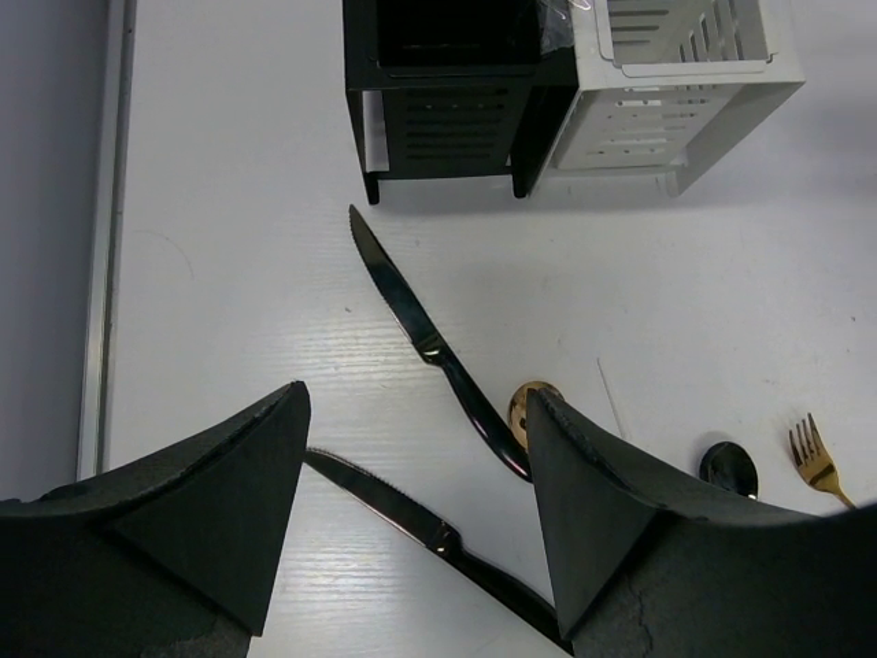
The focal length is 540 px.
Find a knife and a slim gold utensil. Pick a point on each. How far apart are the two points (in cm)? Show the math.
Knife: pixel (413, 318), depth ~ 35.2 cm
Slim gold utensil: pixel (817, 469), depth ~ 34.5 cm
Offset across the image ~ 28.1 cm
Depth offset = 35.2 - 34.5 = 0.7 cm
Total distance = sqrt(offset across the image**2 + depth offset**2) = sqrt(28.1**2 + 0.7**2) = 28.1 cm
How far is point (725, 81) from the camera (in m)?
0.247
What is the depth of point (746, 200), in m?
0.377
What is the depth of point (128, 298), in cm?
35.3
